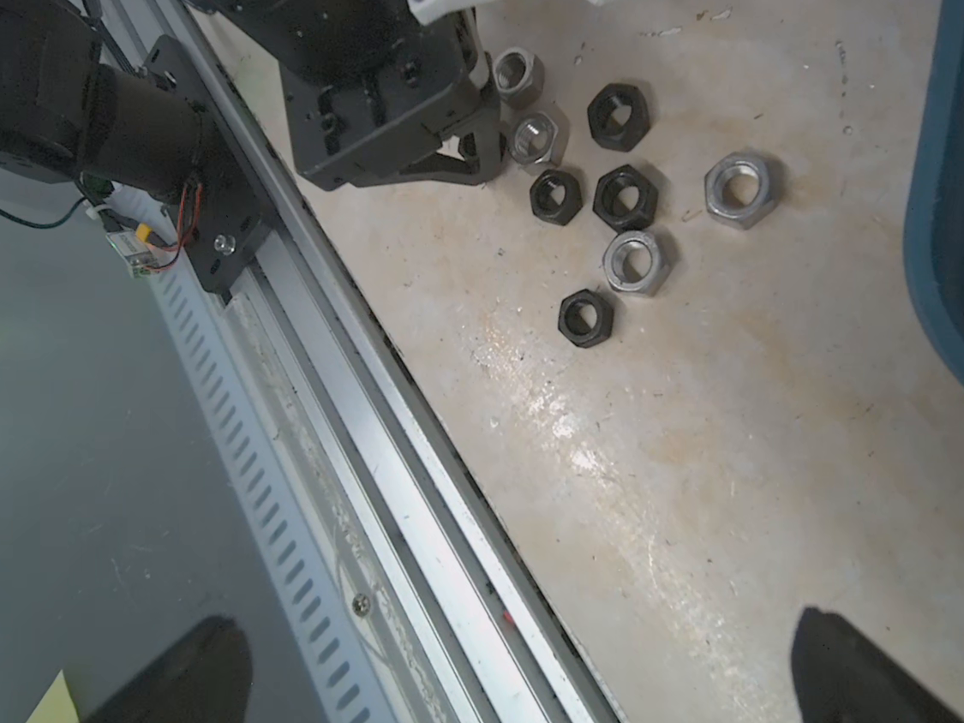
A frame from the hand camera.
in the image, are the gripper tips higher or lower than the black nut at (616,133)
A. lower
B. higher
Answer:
A.
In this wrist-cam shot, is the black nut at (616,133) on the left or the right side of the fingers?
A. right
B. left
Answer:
A.
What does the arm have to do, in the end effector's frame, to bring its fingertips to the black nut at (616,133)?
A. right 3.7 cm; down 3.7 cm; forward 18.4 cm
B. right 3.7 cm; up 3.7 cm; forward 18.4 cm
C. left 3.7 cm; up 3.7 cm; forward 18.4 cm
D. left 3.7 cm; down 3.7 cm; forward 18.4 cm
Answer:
B.
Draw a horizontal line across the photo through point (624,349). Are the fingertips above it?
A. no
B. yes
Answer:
A.
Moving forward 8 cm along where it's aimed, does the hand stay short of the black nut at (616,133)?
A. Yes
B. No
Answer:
A.
